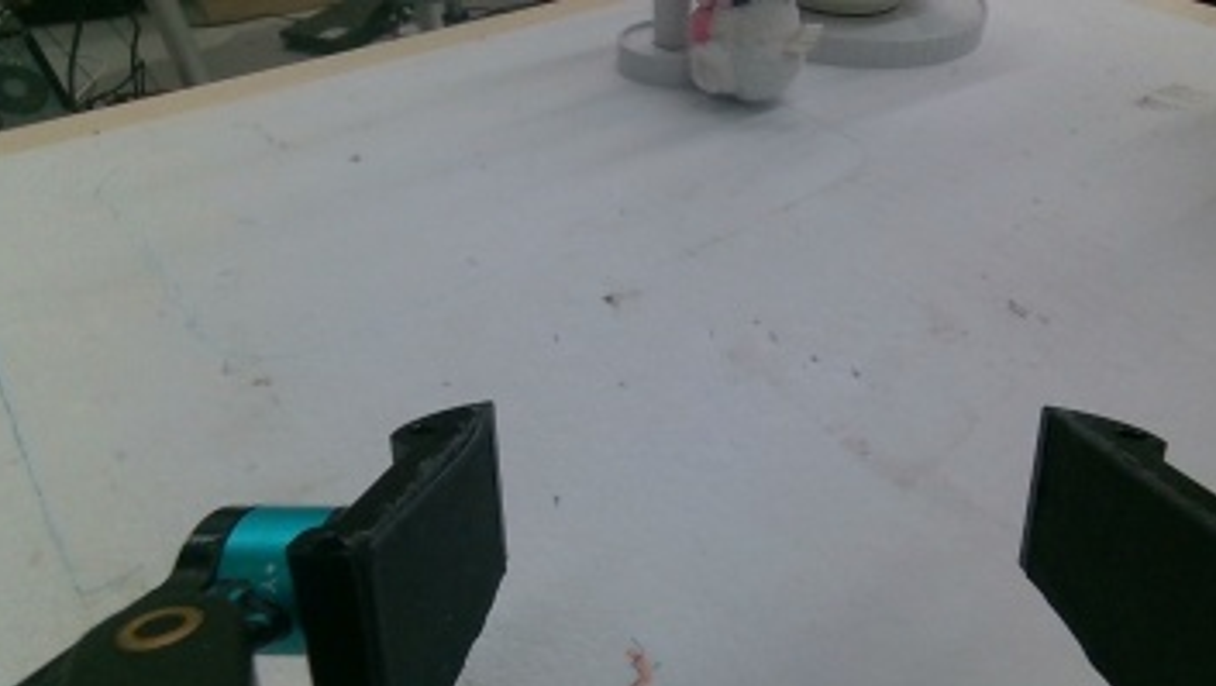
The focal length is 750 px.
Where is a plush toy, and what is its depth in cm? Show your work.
Position in the image: (749, 39)
Edge pixels: (690, 51), (807, 51)
Size in the image = 807 - 690 = 117 px
Actual size ≈ 5.6 cm
Depth = focal length · actual size / size in the image = 750 · 5.6 / 117 = 35.9 cm
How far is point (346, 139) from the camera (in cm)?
34.1
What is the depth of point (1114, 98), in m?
0.404
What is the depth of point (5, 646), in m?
0.169
